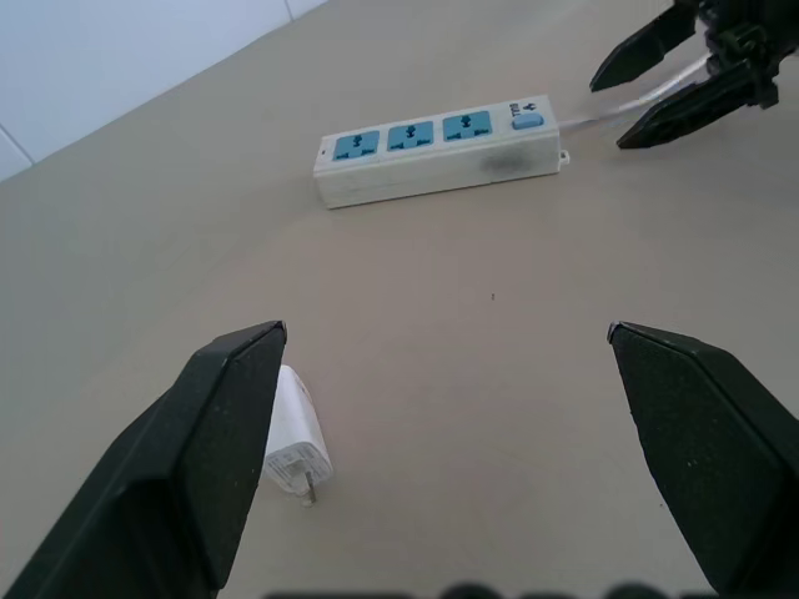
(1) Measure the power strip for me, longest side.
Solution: 16.5 cm
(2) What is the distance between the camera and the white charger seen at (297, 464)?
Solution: 20.9 cm
